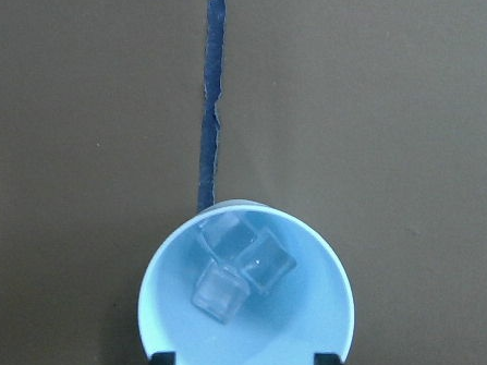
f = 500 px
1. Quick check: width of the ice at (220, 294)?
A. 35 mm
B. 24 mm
B
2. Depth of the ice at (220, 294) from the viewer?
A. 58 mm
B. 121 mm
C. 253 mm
C
